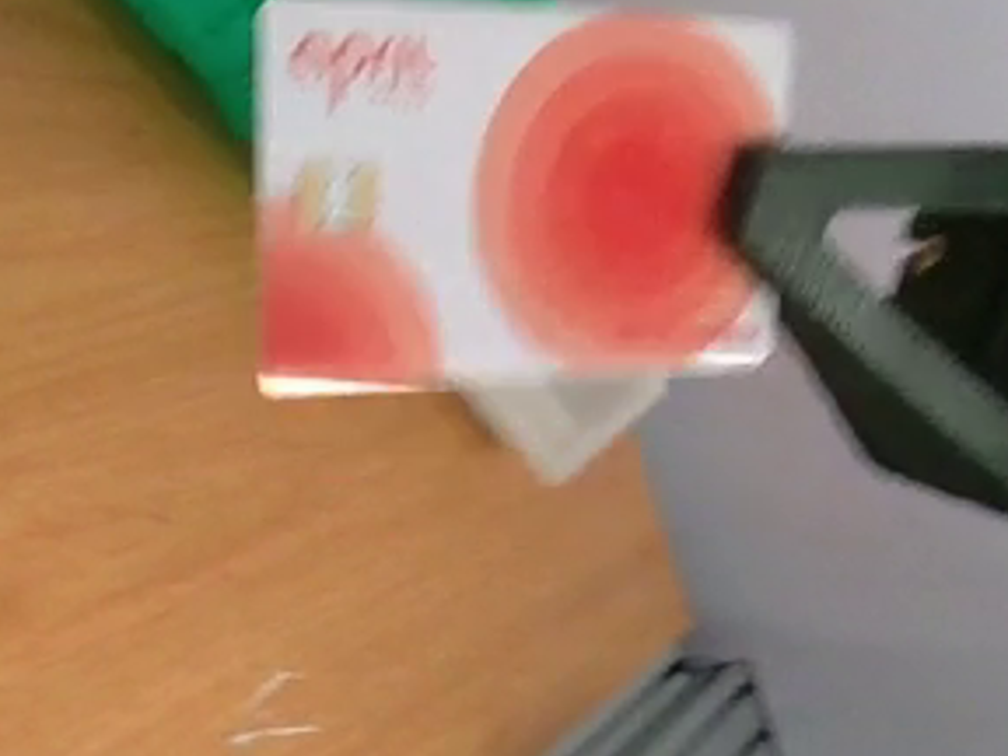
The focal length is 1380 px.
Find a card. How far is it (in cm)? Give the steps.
Location: (488, 173)
Endpoints: (523, 5), (523, 379)
Size in the image = 379 - 5 = 374 px
Actual size ~ 5.4 cm
Distance from the camera = focal length * actual size / size in the image = 1380 * 5.4 / 374 = 19.9 cm
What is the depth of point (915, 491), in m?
0.75
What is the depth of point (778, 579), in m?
0.80
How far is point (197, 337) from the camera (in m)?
0.49
